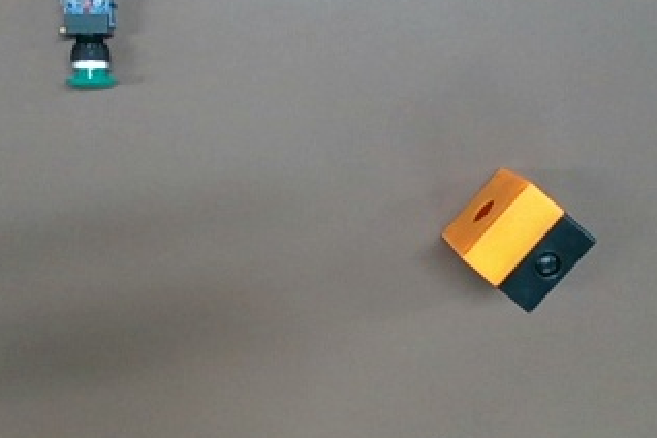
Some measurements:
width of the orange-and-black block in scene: 9.0 cm.
